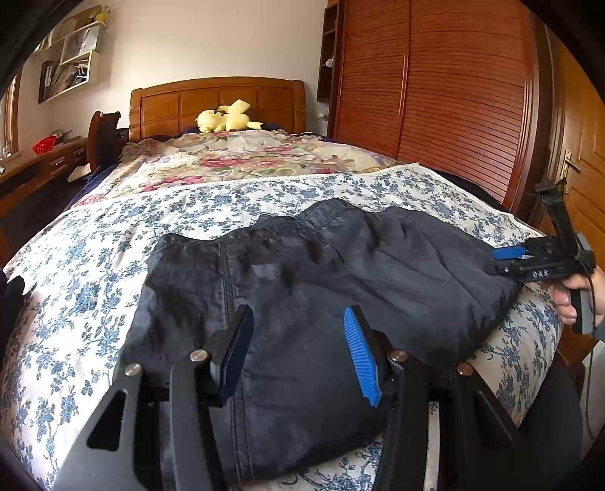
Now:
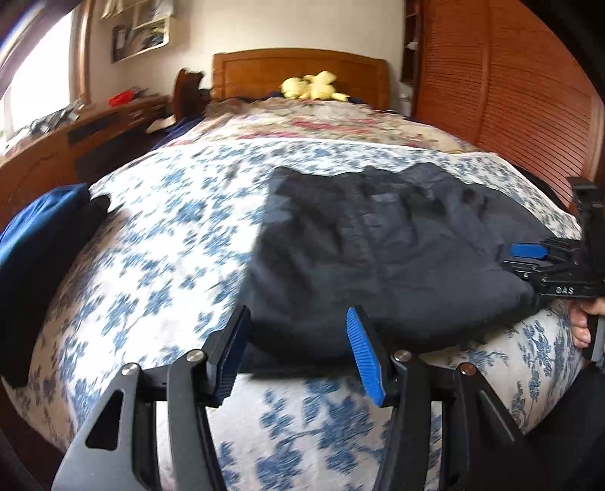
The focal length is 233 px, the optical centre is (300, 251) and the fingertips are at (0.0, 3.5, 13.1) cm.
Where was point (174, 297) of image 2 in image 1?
[78, 405]
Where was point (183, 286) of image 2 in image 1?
[84, 392]
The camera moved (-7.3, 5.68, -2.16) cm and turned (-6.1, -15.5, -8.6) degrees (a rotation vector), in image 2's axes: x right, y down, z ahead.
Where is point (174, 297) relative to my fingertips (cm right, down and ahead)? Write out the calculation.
Same point in image 1: (78, 405)
Lens distortion: too large to triangulate
Estimated depth ≈ 18.6 cm
Right of the camera ≈ -11.4 cm
Down from the camera ≈ 4.2 cm
From the fingertips = (right, down, depth) - fingertips = (-11.4, 4.2, 18.6) - (0.0, 3.5, 13.1) = (-11.4, 0.7, 5.5) cm
Would closing now pinch that exact spot? no
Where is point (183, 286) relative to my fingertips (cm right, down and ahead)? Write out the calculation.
Same point in image 1: (84, 392)
Lens distortion: too large to triangulate
Estimated depth ≈ 19.9 cm
Right of the camera ≈ -11.1 cm
Down from the camera ≈ 3.3 cm
From the fingertips = (right, down, depth) - fingertips = (-11.1, 3.3, 19.9) - (0.0, 3.5, 13.1) = (-11.1, -0.2, 6.8) cm
Would closing now pinch that exact spot? no
